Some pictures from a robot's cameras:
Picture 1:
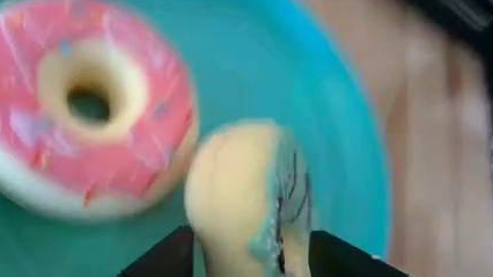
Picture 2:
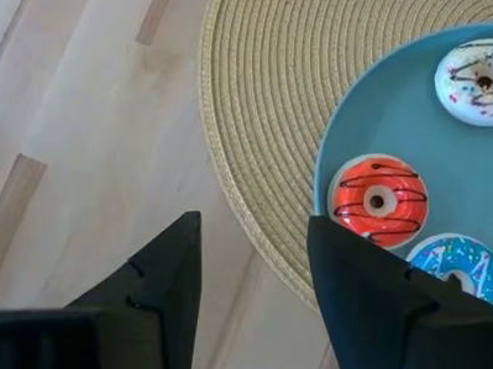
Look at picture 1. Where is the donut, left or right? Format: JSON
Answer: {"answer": "left"}
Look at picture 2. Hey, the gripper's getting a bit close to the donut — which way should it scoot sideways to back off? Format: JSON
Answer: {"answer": "left"}
